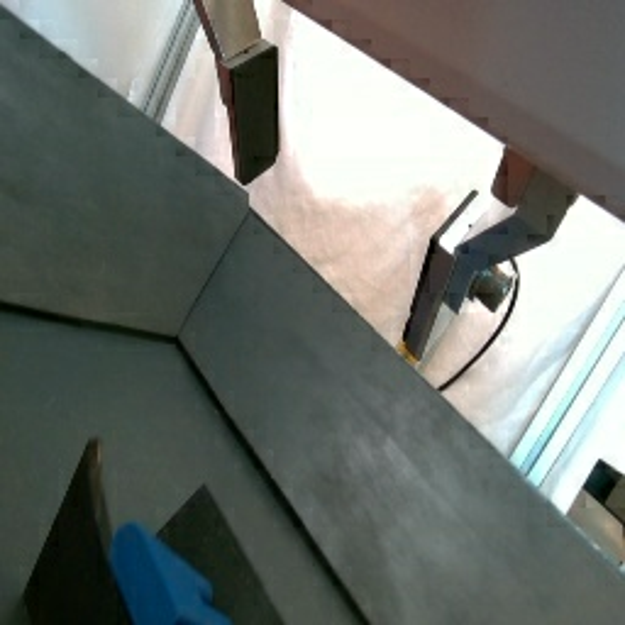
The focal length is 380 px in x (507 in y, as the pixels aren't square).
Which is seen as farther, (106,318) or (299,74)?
(299,74)

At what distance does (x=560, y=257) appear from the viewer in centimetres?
48.9

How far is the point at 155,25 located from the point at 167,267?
0.672 meters

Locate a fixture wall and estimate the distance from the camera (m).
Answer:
(84,543), 0.171 m

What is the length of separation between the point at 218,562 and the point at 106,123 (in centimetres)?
37.1

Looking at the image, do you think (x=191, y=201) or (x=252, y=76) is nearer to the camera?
(x=252, y=76)

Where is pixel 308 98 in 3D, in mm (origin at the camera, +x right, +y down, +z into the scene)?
(6, -292, 685)

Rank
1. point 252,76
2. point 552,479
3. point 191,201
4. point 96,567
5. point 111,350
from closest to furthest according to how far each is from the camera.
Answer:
point 252,76 < point 96,567 < point 111,350 < point 552,479 < point 191,201

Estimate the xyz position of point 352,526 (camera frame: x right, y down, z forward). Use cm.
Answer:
(4.5, 15.2, 36.5)

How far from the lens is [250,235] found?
591 mm

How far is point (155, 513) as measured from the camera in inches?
10.95

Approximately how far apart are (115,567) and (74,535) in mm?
38

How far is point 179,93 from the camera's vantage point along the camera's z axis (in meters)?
0.922

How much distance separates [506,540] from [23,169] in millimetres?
521

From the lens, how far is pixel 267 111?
0.140m

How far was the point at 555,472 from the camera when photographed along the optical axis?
43.7 centimetres

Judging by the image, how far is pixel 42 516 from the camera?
0.225 metres

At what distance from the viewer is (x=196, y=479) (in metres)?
0.332
